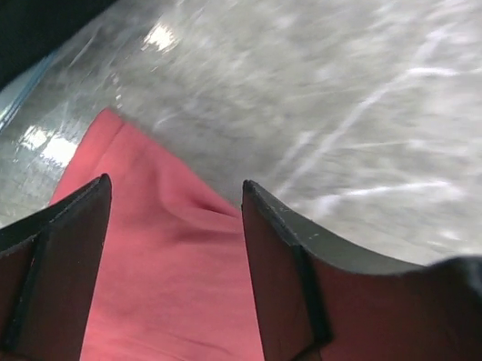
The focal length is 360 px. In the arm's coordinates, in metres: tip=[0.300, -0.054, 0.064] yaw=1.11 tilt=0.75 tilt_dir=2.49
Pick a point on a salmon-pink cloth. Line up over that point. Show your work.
Salmon-pink cloth: at (174, 297)
Where the gripper would land: (164, 163)
Error right in the picture ≈ 0.006 m
Error up in the picture ≈ -0.084 m
Picture right, in the arm's axes = (cos(yaw), sin(yaw)) = (cos(1.11), sin(1.11)) = (0.445, 0.896)
Picture up, in the arm's axes = (-sin(yaw), cos(yaw)) = (-0.896, 0.445)
Move = error right × picture right + error up × picture up = 0.006 × (0.445, 0.896) + (-0.084) × (-0.896, 0.445) = (0.078, -0.032) m
New position = tip + move = (0.300, -0.054) + (0.078, -0.032) = (0.378, -0.086) m
Distance to move = √(0.078² + (-0.032)²) = 0.084 m
Lined up before the move (within 0.02 m)? 0.084 ≥ 0.02, so no
